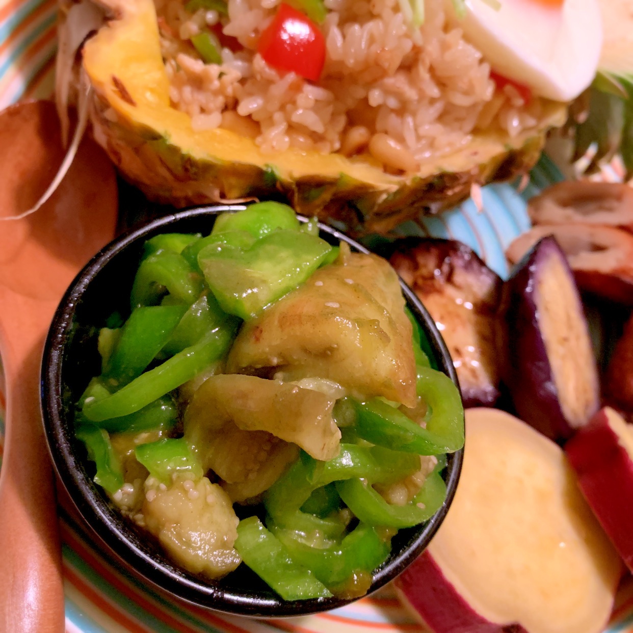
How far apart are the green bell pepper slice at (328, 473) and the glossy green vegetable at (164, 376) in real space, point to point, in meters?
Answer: 0.042 meters
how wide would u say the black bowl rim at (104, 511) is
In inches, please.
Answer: 3.6 inches
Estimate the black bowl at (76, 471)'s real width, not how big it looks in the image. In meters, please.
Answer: 0.094 meters
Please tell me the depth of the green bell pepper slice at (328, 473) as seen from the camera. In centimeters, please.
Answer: 20.6 centimeters
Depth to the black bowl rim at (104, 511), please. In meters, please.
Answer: 0.204 meters
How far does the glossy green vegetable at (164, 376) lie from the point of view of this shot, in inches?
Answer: 8.1 inches
